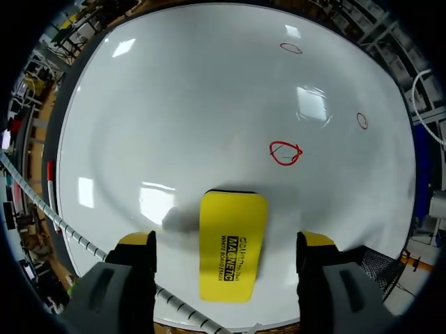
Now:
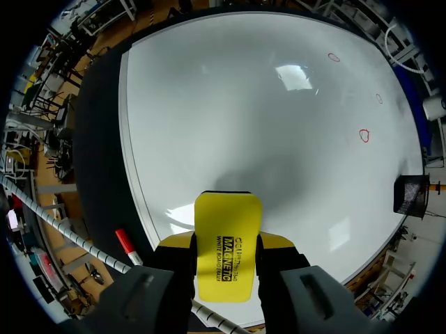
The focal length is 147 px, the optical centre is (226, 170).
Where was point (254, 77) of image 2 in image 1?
[147, 62]
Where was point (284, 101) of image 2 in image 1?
[155, 84]
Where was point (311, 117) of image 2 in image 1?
[174, 104]
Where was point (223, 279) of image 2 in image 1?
moved
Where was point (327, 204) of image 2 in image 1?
[153, 216]
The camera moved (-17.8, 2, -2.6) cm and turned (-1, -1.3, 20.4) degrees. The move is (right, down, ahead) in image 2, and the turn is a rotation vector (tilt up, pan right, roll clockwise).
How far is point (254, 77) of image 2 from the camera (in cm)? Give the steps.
Match in image 1: (147, 62)
Lens distortion: too large to triangulate
Estimated depth ≈ 15.9 cm
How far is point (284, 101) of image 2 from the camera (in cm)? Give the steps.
Match in image 1: (155, 84)
Lens distortion: too large to triangulate
Estimated depth ≈ 15.8 cm
